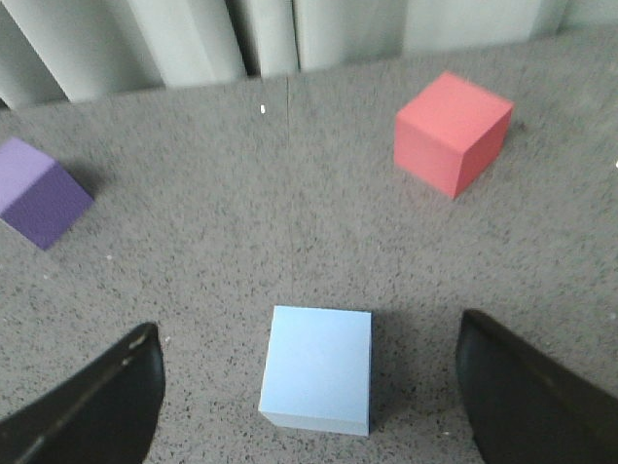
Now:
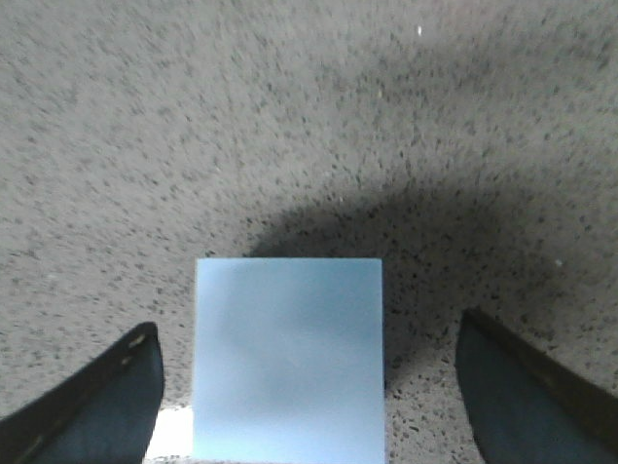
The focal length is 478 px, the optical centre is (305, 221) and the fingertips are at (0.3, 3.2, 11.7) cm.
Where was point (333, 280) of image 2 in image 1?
[344, 321]
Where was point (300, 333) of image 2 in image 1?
[325, 347]
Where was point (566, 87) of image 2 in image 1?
[485, 252]
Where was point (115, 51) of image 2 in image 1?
[230, 214]
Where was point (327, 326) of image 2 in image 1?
[340, 345]
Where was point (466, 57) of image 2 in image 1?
[428, 232]
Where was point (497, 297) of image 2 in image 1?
[446, 370]
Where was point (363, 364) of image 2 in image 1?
[359, 365]
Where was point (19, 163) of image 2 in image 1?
[162, 269]
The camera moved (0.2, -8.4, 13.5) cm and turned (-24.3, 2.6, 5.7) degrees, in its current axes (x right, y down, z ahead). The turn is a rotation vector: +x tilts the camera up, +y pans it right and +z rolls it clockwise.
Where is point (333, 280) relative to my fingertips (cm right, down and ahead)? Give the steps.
In image 1: (344, 321)
Lens distortion: small
With the camera's turn undone = (344, 321) rotated by (24.3, -2.6, -5.7) degrees = (322, 112)
Parallax in y = 112 - 280 = -168 px
Pixels from centre = 112 - 221 = -109 px
Depth = (focal length · move down - pixels from centre · move ahead) / parallax = (478 · (-8.4) - (-109) · 13.5) / (-168) = (-4015.2 - (-1471.5)) / (-168) = -2543.7 / (-168) = 15.1 cm
Right of the camera = (x - centre x) · depth / focal length = (333 - 305) · 15.1 / 478 = 0.9 cm
Down from the camera = (y - centre y) · depth / focal length = (280 - 221) · 15.1 / 478 = 1.9 cm
From the fingertips = (right, down, depth) - fingertips = (0.9, 1.9, 15.1) - (0.3, 3.2, 11.7) = (0.6, -1.3, 3.4) cm
Between the fingers? no
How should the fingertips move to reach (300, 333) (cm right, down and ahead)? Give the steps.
In image 1: (325, 347)
Lens distortion: small
With the camera's turn undone = (325, 347) rotated by (24.3, -2.6, -5.7) degrees = (305, 140)
Parallax in y = 140 - 333 = -193 px
Pixels from centre = 140 - 221 = -81 px
Depth = (focal length · move down - pixels from centre · move ahead) / parallax = (478 · (-8.4) - (-81) · 13.5) / (-193) = (-4015.2 - (-1093.5)) / (-193) = -2921.7 / (-193) = 15.1 cm
Right of the camera = (x - centre x) · depth / focal length = (300 - 305) · 15.1 / 478 = -0.2 cm
Down from the camera = (y - centre y) · depth / focal length = (333 - 221) · 15.1 / 478 = 3.5 cm
From the fingertips = (right, down, depth) - fingertips = (-0.2, 3.5, 15.1) - (0.3, 3.2, 11.7) = (-0.5, 0.3, 3.4) cm
Between the fingers? no
